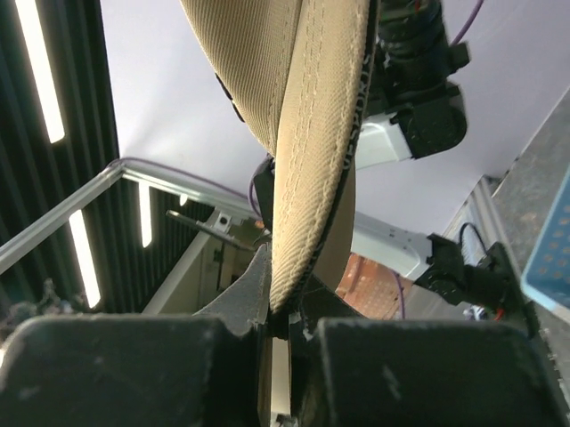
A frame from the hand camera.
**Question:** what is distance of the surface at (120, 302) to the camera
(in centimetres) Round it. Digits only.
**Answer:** 349

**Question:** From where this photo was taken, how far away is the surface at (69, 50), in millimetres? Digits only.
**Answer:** 2096

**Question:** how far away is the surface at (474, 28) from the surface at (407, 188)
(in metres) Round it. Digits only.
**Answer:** 0.35

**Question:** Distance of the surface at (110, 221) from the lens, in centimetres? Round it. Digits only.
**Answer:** 303

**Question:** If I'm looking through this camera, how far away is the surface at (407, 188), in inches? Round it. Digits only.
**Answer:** 33

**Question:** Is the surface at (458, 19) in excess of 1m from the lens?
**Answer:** no

